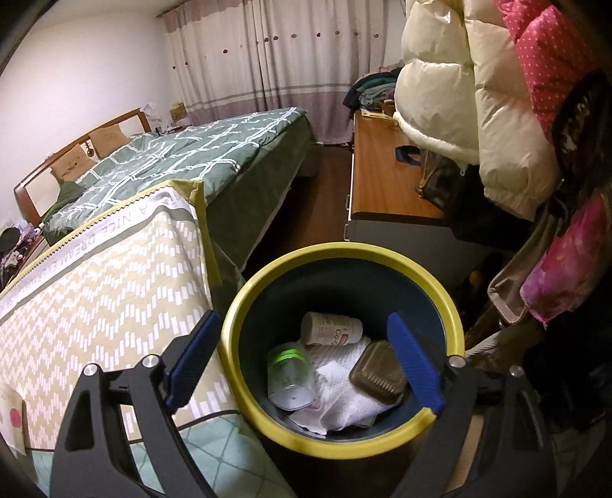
[INFO] straight-line distance pixel (267,87) to pixel (132,212) (feet): 9.3
[INFO] straight-line distance pixel (212,429) to pixel (153,121) (feet): 11.7
[INFO] straight-line distance pixel (487,319) to pixel (189,103) (feet): 12.3
[INFO] pixel (267,87) depth (feet): 7.8
[INFO] pixel (487,319) z-depth (feet): 1.3
[INFO] camera depth of pixel (175,131) (feet): 8.5
